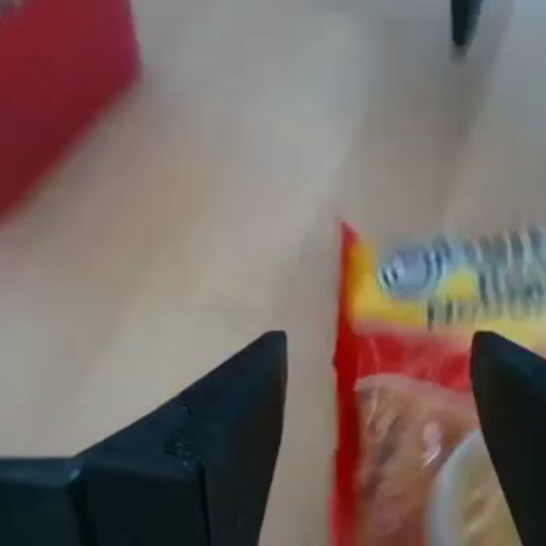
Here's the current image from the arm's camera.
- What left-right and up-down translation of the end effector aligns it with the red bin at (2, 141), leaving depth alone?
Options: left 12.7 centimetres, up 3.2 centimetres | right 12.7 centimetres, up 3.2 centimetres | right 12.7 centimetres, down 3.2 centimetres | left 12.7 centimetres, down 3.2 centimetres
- left 12.7 centimetres, up 3.2 centimetres
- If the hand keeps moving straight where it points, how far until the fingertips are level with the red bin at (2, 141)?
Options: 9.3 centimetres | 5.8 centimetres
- 9.3 centimetres
